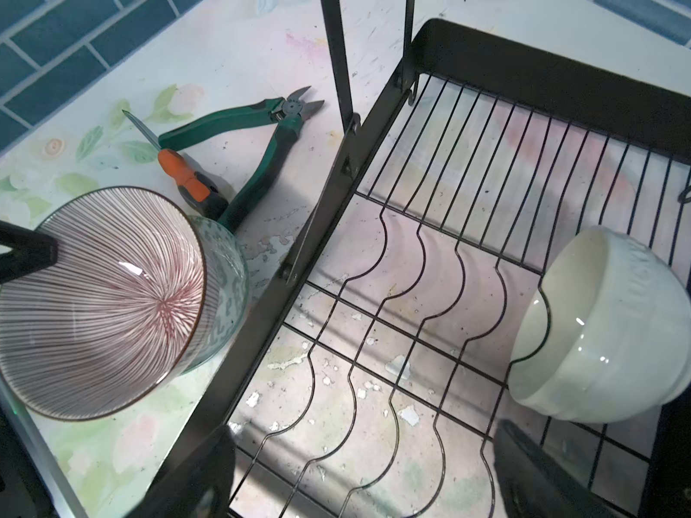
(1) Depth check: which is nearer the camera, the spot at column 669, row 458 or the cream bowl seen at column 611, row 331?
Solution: The cream bowl seen at column 611, row 331
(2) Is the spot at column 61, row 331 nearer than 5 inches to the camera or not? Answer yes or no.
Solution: No
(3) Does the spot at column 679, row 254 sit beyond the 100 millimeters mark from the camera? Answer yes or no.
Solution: Yes
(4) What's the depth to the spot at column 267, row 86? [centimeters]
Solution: Approx. 35.8 centimeters
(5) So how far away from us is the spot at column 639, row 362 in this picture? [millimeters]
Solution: Approx. 125 millimeters
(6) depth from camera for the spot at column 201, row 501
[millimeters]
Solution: Approx. 74 millimeters
